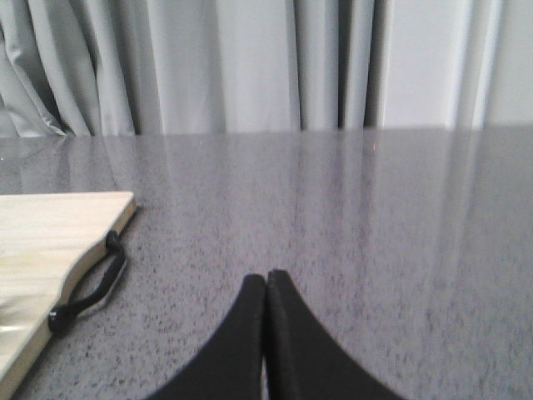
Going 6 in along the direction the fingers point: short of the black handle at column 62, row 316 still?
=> Nope
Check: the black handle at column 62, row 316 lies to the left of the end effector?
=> Yep
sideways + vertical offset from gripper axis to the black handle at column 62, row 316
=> 4.9 in left, 3.4 in down
